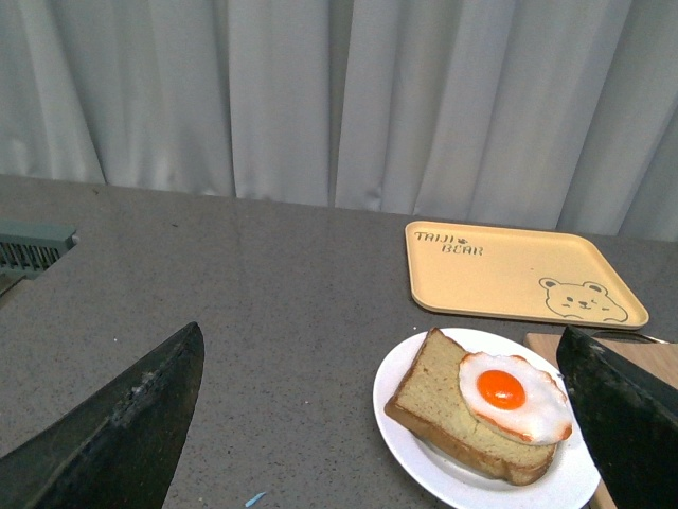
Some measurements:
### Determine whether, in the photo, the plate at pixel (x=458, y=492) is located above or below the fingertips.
Below

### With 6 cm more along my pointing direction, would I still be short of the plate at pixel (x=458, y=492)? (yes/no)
Yes

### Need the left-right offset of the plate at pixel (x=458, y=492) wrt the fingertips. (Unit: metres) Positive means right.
0.080

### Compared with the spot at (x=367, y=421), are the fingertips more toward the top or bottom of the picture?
Top

